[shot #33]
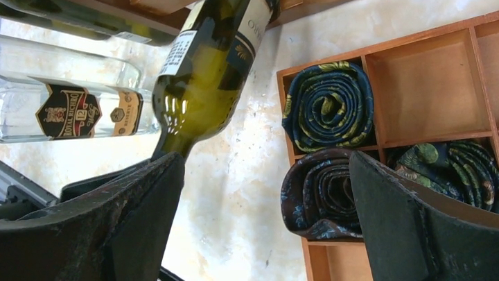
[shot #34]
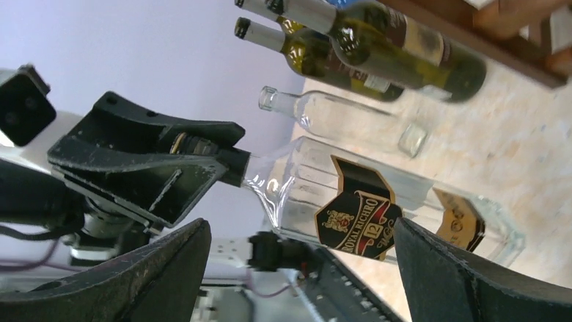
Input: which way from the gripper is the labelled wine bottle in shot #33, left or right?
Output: Left
